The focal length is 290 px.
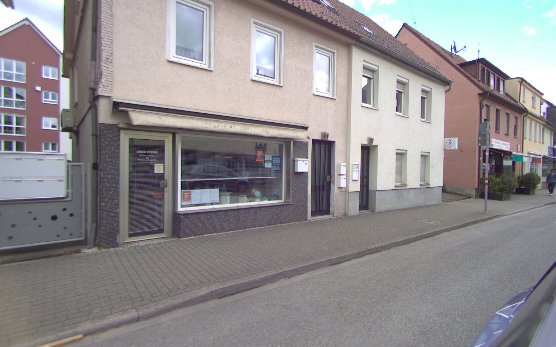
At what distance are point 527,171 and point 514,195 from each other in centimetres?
647

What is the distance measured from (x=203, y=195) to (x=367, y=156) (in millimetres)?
5933

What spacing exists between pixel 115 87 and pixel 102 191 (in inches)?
68.7

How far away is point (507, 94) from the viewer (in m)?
18.8

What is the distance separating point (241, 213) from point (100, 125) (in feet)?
10.6

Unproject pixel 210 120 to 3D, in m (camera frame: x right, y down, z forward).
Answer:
(-1.27, -0.97, 5.77)

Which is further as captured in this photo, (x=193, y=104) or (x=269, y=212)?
(x=269, y=212)

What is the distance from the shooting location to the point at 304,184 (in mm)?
7713

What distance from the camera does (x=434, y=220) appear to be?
8.45 metres

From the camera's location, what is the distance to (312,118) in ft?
25.8

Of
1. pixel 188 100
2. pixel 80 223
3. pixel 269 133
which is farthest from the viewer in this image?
pixel 269 133

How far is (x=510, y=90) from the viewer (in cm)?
2113

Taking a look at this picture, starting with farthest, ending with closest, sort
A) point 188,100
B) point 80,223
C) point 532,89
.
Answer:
point 532,89
point 188,100
point 80,223

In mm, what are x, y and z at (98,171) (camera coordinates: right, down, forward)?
(-3032, 26, 4959)

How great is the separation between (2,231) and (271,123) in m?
5.17

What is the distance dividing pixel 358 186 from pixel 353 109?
2312 millimetres

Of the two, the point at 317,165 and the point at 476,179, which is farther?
the point at 476,179

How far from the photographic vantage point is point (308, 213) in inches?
306

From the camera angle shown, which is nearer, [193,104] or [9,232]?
[9,232]

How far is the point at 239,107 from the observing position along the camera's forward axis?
6462 millimetres

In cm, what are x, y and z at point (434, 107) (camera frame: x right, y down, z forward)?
(671, -253, 1206)

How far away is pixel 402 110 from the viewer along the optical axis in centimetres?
1091

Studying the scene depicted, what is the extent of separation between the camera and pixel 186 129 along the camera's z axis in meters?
5.75
